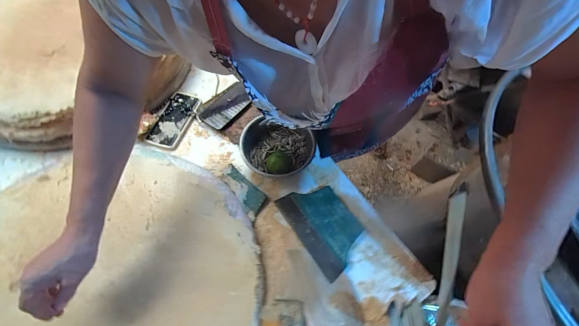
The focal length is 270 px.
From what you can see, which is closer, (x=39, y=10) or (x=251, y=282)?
(x=251, y=282)

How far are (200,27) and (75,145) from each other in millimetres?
267

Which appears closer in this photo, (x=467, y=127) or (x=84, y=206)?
(x=84, y=206)

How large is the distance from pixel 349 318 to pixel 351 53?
449mm

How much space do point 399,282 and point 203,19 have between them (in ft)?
1.772

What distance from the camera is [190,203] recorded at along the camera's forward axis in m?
0.558

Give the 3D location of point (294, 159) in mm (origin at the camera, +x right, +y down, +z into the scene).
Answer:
(12, -9, 617)

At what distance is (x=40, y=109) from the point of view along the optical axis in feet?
1.832

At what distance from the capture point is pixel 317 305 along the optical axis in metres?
0.489

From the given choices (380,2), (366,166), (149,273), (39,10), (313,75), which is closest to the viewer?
(380,2)

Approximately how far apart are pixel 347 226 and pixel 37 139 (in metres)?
0.702

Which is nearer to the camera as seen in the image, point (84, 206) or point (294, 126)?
point (294, 126)

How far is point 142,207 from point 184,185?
0.306ft

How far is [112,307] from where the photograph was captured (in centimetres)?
46.9

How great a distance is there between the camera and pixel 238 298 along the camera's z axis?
487mm

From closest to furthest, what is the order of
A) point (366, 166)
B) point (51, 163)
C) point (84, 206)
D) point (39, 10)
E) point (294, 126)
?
point (294, 126)
point (84, 206)
point (51, 163)
point (39, 10)
point (366, 166)

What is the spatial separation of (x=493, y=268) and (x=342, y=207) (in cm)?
31.7

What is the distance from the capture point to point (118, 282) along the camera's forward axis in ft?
1.613

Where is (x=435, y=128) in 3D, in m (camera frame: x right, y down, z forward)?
(0.829, -0.195, 1.506)

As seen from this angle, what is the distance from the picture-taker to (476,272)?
0.275 meters

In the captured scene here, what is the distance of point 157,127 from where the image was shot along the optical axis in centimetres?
65.5

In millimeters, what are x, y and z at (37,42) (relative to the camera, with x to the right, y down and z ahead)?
(-621, -298, 656)

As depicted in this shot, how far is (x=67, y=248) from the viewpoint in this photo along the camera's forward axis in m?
0.364
